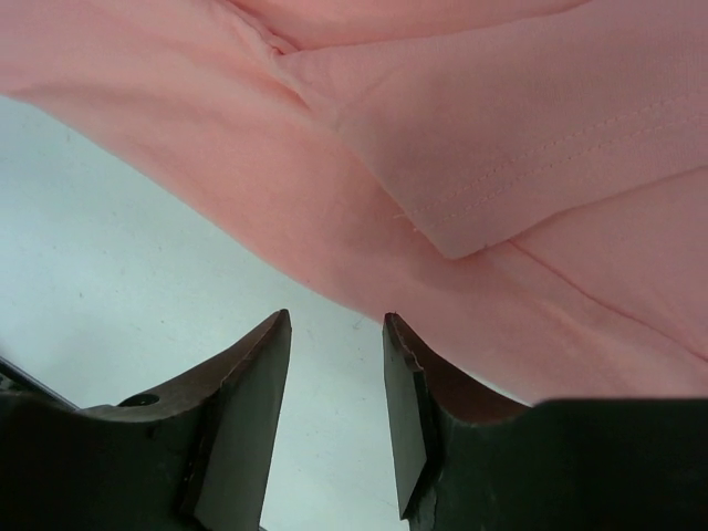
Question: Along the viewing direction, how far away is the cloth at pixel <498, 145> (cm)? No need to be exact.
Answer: 14

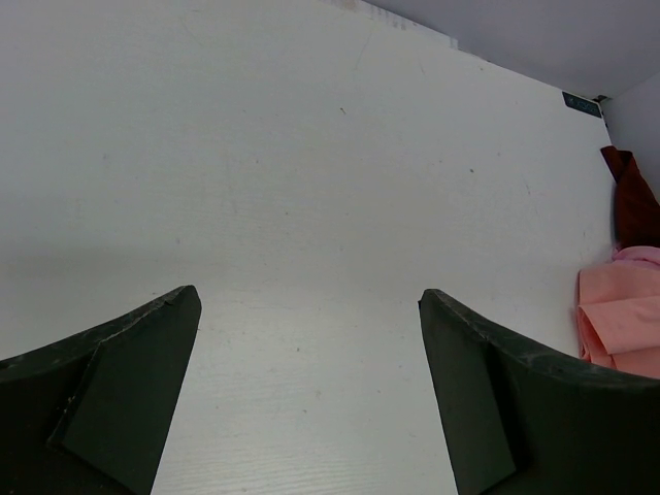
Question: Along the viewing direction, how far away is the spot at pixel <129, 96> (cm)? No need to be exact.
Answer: 39

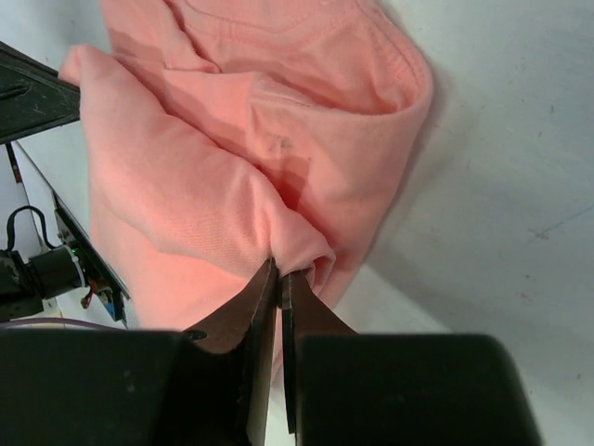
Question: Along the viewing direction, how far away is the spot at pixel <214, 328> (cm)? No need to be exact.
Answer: 8

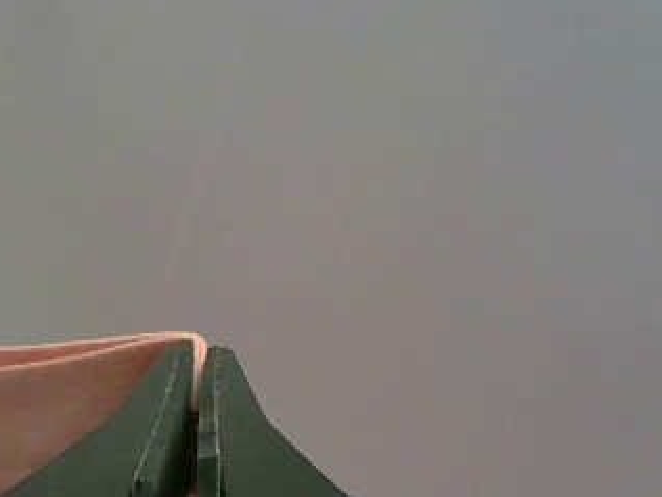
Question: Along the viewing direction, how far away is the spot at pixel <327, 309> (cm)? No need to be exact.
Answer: 91

